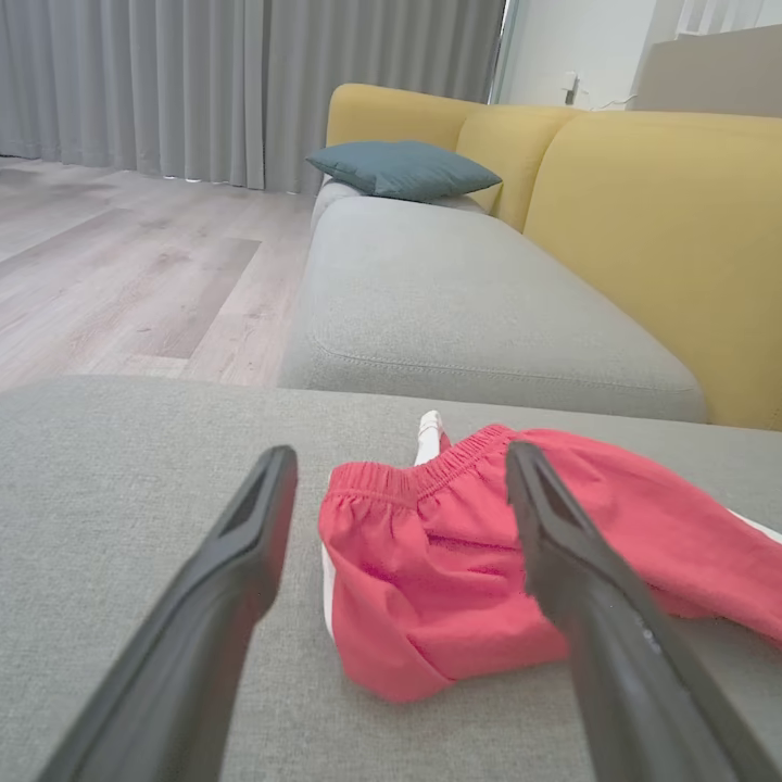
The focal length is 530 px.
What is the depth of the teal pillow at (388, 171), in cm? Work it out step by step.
Real size ≈ 54.5 cm
Opposite edges: (322, 171), (489, 171)
Apparent size = 489 - 322 = 167 px
Distance = focal length · real size / apparent size = 530 · 54.5 / 167 = 173.0 cm
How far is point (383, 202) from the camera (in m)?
1.40
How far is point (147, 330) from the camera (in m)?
1.36
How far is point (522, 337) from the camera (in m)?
0.69
